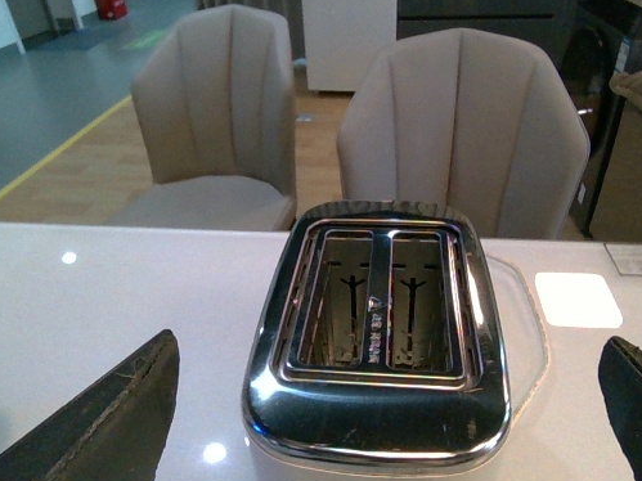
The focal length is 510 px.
Measured in 3D, the distance from the toaster at pixel (380, 346) to the spot at (506, 216) is 893 millimetres.
The camera sees the toaster at pixel (380, 346) at a depth of 308 millimetres.
The depth of the spot at (506, 216) is 1111 millimetres.
A straight line from the spot at (528, 178) to the spot at (569, 120) would be 139 millimetres long.
The image puts the spot at (472, 355) at a depth of 297 millimetres.
The distance between the lens and the spot at (264, 207) is 1402 millimetres.
A straight line from the spot at (485, 368) to the spot at (264, 207) would be 1152 millimetres long.
